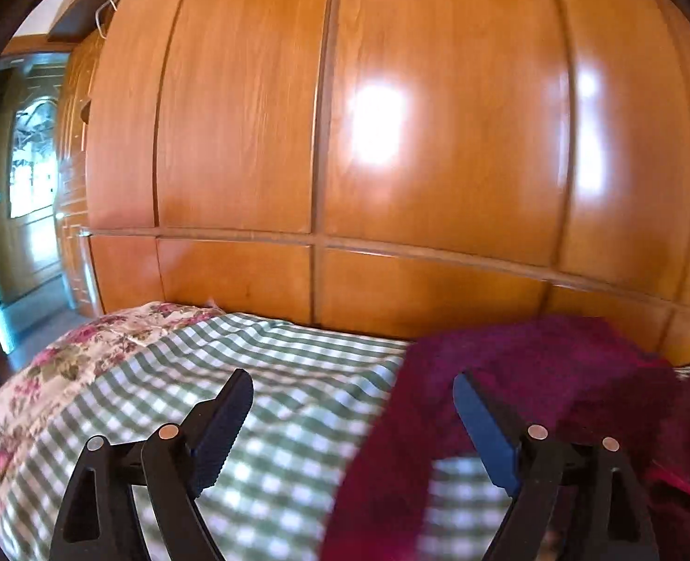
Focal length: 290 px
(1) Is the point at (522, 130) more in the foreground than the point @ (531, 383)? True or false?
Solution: false
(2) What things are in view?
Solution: Fabrics, wood panels, a door, gripper fingers
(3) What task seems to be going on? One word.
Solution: Folding
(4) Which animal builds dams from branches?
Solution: The beaver
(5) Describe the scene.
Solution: Two dark gripper fingers reach over a surface covered with green-and-white checked fabric, with a dark red cloth lying on the right. Shiny brown wood panelling stands behind it, and floral fabric is on the left. A door with a bright glass pane is visible at the far left.
